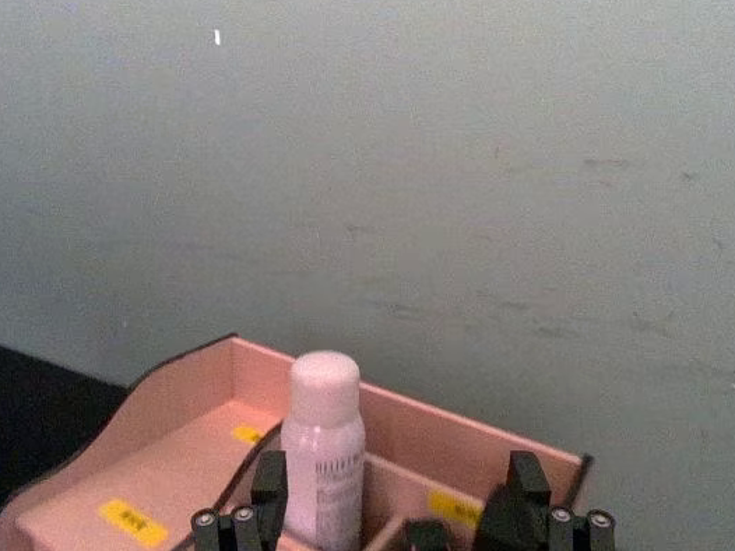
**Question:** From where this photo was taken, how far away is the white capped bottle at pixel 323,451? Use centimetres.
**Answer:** Close to 26.7 cm.

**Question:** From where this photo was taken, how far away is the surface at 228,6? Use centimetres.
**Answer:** Close to 43.6 cm.

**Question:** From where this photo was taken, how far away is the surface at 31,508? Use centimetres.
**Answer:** Close to 31.5 cm.

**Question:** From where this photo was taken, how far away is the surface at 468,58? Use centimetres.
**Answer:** Close to 36.9 cm.

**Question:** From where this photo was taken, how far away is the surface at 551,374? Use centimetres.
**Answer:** Close to 40.2 cm.

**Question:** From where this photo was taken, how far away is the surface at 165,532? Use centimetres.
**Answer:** Close to 30.3 cm.

